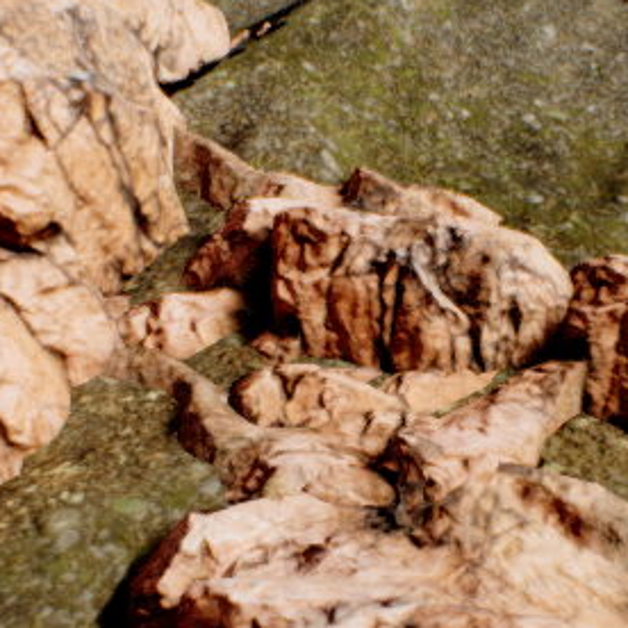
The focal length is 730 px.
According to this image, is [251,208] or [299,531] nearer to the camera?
[299,531]

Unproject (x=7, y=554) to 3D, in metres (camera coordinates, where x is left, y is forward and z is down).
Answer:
(12.08, 29.31, 9.67)

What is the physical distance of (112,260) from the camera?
150ft

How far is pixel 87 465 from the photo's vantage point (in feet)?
111

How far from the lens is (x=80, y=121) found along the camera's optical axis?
4173 centimetres

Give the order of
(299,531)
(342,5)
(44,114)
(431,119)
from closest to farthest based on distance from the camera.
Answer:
(299,531) < (44,114) < (431,119) < (342,5)

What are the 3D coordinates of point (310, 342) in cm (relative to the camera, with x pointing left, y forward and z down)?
(5, 4077, 172)

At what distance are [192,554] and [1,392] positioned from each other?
45.8ft

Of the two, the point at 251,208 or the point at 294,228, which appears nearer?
the point at 294,228

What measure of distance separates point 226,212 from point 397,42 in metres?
30.2

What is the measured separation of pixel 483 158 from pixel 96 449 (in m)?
41.3

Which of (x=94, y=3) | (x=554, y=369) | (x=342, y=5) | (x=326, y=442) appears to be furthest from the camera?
(x=342, y=5)

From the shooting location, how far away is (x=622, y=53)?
245 ft

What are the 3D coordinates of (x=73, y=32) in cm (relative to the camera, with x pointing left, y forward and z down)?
(1284, 4311, -1506)

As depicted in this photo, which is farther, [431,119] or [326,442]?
[431,119]

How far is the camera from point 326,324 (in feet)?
133

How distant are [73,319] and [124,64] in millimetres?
16508

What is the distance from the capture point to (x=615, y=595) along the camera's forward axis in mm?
24390

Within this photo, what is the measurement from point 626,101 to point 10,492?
2433 inches

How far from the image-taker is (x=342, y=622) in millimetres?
20300

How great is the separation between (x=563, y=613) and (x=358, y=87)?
54.1 meters

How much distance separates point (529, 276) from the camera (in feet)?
131

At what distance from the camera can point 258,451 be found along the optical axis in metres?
32.9
